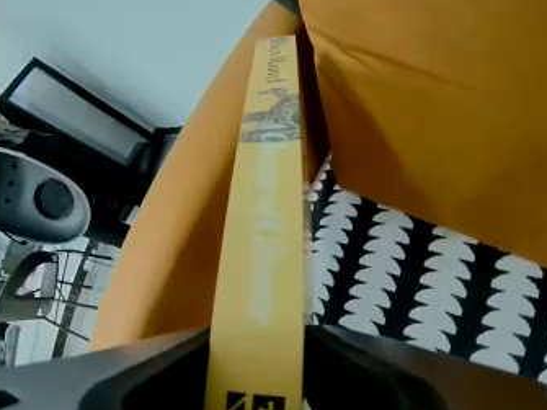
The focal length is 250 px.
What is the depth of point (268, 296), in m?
0.089
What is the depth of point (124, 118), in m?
1.466
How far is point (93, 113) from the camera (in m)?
1.333
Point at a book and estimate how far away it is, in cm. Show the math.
Location: (258, 234)
Opposite edges: (221, 254), (309, 259)
Size in pixels = √((309 - 221)² + (259 - 254)²) = 88 px
True size ≈ 3.5 cm
Depth = focal length × true size / size in pixels = 250 × 3.5 / 88 = 9.9 cm
